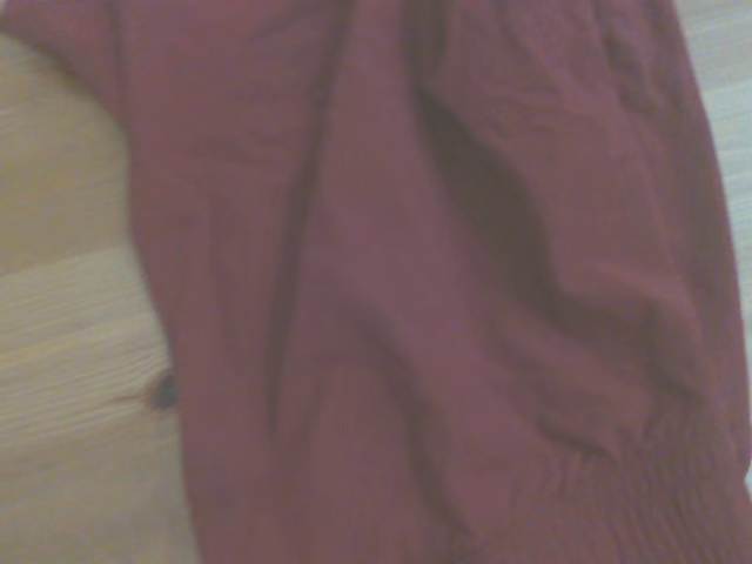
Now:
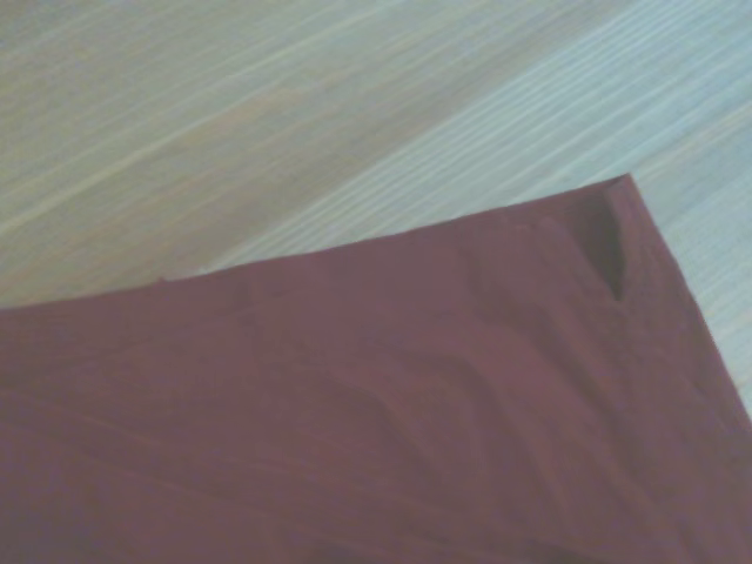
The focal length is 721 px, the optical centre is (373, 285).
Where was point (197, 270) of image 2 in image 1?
out of view
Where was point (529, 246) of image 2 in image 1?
out of view
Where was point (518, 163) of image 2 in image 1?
out of view
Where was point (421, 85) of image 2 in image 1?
out of view
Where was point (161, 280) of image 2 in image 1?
out of view
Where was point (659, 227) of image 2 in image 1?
out of view
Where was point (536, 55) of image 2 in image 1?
out of view
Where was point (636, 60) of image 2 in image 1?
out of view
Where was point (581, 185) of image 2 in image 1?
out of view
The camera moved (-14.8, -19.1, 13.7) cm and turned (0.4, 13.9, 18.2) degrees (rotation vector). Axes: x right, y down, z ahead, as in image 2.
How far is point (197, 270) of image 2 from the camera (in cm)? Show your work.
In image 1: out of view, so can't triangulate
Estimated depth ~ 19.5 cm
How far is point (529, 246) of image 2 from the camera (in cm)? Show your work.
In image 1: out of view, so can't triangulate
Estimated depth ~ 20.3 cm
